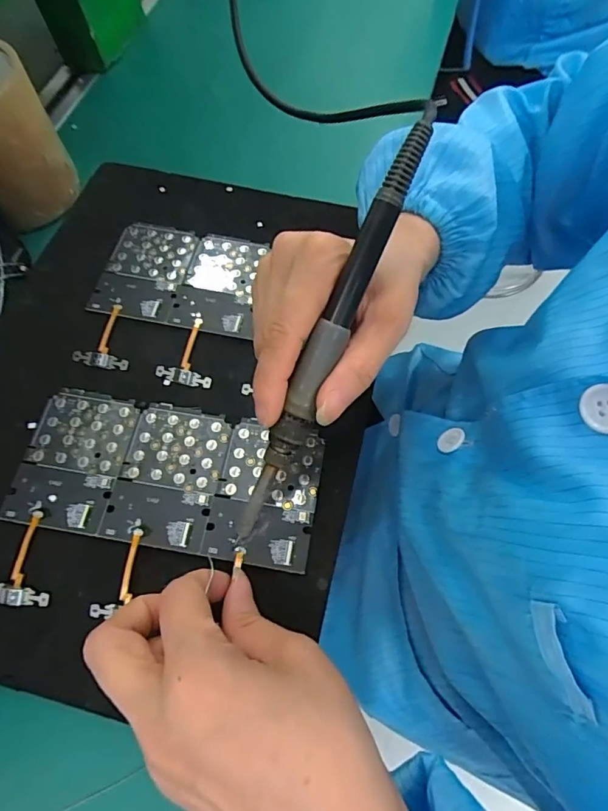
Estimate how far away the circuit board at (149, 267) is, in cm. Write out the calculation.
Endpoints: (165, 227), (126, 316)
True size: about 6.7 cm
Apparent size = sqrt((165 - 126)^2 + (316 - 227)^2) = 97 px
Focal length: about 460 px
Distance = focal length * true size / apparent size = 460 * 6.7 / 97 = 31.8 cm
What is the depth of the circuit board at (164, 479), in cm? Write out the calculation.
Endpoints: (188, 409), (149, 546)
True size: about 8.0 cm
Apparent size = sqrt((188 - 149)^2 + (546 - 409)^2) = 142 px
Distance = focal length * true size / apparent size = 460 * 8.0 / 142 = 25.9 cm
